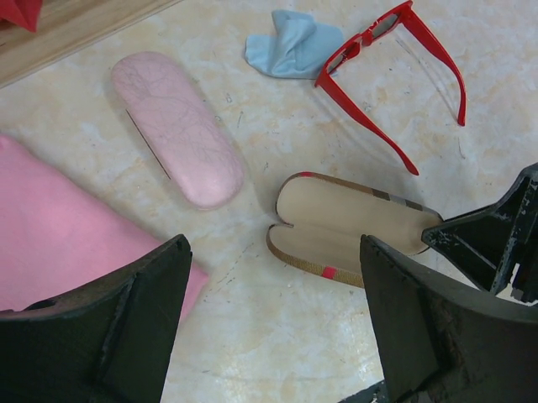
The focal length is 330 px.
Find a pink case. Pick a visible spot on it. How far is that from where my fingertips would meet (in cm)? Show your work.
Where the fingertips would meet: at (275, 244), depth ≈ 14.9 cm
Pink case: at (178, 128), depth ≈ 28.1 cm
Forward = object depth - fingertip depth = 28.1 - 14.9 = 13.2 cm
Right of the fingertips ≈ -8.2 cm
Down from the fingertips ≈ -8.3 cm
Distance = √(forward² + right² + down²) = √(13.2² + (-8.2)² + (-8.3)²) = 17.6 cm
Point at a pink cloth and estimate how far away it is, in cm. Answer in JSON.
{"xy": [62, 238], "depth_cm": 25.5}
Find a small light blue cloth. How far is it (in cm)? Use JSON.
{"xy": [296, 54], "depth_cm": 34.9}
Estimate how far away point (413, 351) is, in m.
0.092
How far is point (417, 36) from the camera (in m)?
0.380
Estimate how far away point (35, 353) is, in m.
0.055
